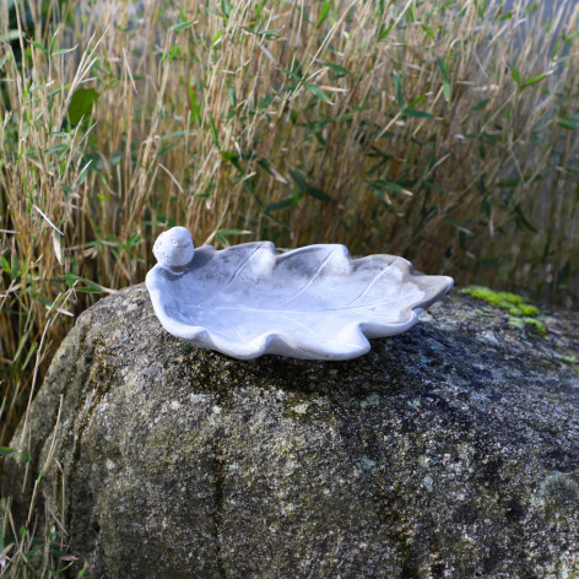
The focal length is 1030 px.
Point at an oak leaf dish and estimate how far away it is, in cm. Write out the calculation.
Pixel: (283, 298)
Endpoints: (149, 291), (438, 298)
Span in the image = √((438 - 149)² + (298 - 291)²) = 289 px
True span ≈ 27.5 cm
Distance from the camera = focal length · true span / span in the image = 1030 · 27.5 / 289 = 98.0 cm
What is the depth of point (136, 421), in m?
0.936
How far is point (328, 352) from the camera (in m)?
0.864
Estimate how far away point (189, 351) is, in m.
0.950
